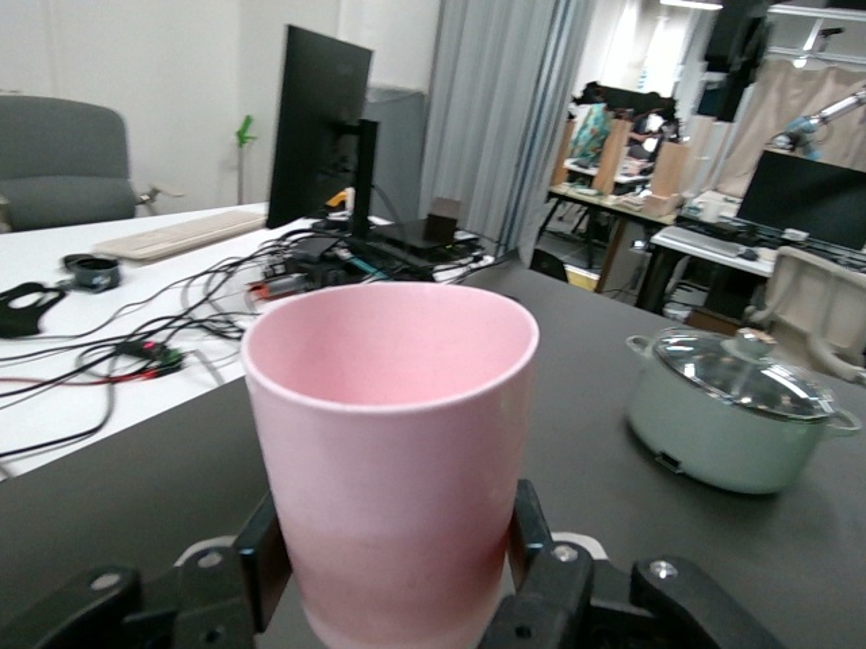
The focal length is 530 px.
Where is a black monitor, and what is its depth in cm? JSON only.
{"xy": [794, 192], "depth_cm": 224.5}
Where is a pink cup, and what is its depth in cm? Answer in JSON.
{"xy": [389, 388], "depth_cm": 15.9}
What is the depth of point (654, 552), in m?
0.577
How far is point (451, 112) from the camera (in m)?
2.525
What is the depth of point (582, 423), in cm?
78.4
